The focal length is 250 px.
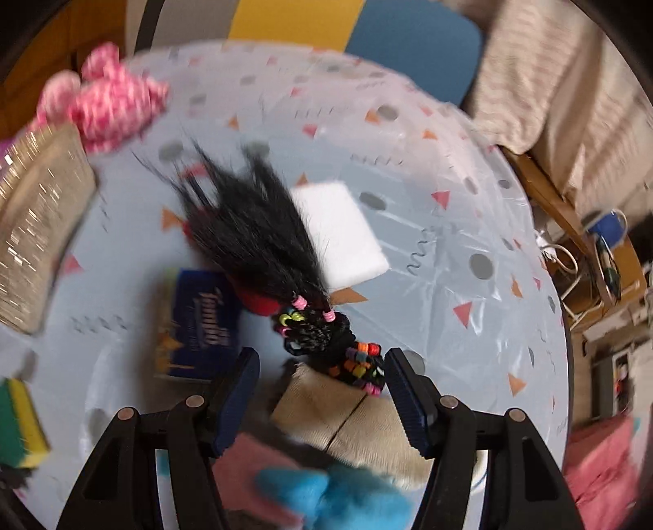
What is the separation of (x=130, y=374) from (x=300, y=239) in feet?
0.501

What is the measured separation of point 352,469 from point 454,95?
865 millimetres

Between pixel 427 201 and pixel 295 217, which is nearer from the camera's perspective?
pixel 295 217

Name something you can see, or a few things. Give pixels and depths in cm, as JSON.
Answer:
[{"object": "blue plush toy", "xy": [338, 497], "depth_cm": 9.1}, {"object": "beige cloth", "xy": [347, 415], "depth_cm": 13.1}]

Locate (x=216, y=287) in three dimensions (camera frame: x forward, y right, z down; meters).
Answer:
(0.152, -0.067, 0.002)

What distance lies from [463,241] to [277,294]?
0.217 m

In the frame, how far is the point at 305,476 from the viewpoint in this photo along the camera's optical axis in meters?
0.096

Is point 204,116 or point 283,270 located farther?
point 204,116

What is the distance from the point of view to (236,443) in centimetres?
10.6

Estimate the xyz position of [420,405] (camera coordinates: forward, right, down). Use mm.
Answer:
(73, 34, 41)

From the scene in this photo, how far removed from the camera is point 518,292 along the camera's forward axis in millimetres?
260

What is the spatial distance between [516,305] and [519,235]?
0.614 feet

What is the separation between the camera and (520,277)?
0.276 metres

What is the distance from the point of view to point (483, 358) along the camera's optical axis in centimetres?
20.6

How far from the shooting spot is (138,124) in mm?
198

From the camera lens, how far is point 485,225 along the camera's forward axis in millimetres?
255

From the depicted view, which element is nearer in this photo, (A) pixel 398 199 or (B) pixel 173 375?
(B) pixel 173 375

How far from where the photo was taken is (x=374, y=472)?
0.101 meters
